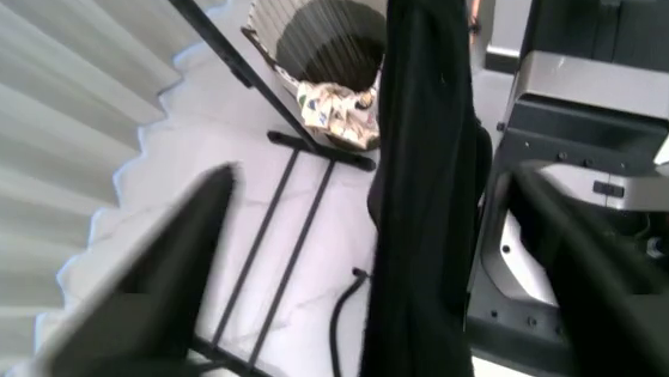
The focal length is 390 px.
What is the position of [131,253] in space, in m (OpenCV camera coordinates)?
(-0.738, 0.235, 1.413)

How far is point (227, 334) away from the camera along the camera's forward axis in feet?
3.957

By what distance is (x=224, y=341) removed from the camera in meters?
1.201

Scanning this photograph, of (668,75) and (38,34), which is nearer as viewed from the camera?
(668,75)

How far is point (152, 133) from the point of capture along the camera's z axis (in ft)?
5.102

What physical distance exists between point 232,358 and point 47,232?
78.4 centimetres

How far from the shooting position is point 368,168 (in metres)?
1.236

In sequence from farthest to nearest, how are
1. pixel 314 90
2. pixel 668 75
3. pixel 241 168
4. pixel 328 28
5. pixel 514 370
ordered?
1. pixel 241 168
2. pixel 328 28
3. pixel 314 90
4. pixel 668 75
5. pixel 514 370

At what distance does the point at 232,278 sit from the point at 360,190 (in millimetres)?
502

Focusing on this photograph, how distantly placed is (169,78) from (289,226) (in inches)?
31.88

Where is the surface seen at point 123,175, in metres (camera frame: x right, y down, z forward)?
(-0.827, -0.052, 1.527)

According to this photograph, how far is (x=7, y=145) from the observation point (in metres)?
1.162

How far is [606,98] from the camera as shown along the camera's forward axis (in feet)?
1.224

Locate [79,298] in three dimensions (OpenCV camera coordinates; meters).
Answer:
(-0.922, 0.399, 1.406)

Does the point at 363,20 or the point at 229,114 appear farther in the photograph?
the point at 229,114

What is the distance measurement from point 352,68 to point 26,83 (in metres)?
0.991

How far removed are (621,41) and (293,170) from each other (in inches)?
40.60

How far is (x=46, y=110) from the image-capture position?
46.88 inches

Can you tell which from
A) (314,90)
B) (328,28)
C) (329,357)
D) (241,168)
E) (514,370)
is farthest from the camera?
(241,168)

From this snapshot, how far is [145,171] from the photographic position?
1.507 m

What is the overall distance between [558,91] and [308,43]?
960 mm

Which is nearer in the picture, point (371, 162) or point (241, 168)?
point (371, 162)

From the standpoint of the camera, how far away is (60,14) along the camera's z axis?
3.792 ft
